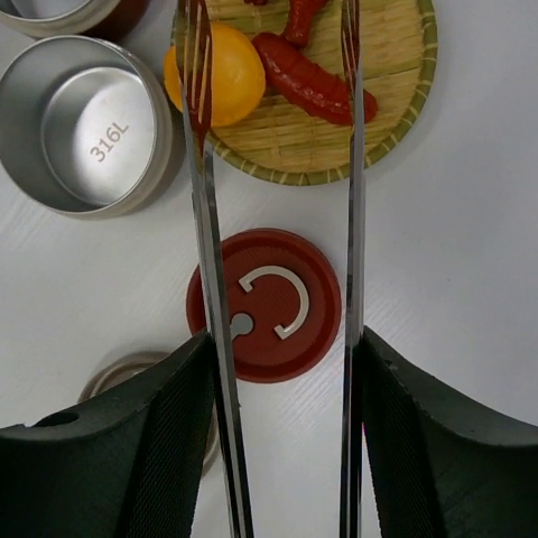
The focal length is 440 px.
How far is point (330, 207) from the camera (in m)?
0.33
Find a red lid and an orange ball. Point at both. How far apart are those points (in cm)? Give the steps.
Red lid: at (274, 315), depth ≈ 32.5 cm
Orange ball: at (231, 74), depth ≈ 27.0 cm
Gap across the image ≈ 15.6 cm
Depth gap = 32.5 − 27.0 = 5.5 cm
Distance = √(gap across the image² + depth gap²) = √(15.6² + 5.5²) = 16.5 cm
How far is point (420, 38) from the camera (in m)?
0.29
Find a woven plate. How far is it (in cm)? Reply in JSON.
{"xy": [391, 140], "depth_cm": 29.5}
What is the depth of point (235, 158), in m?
0.30
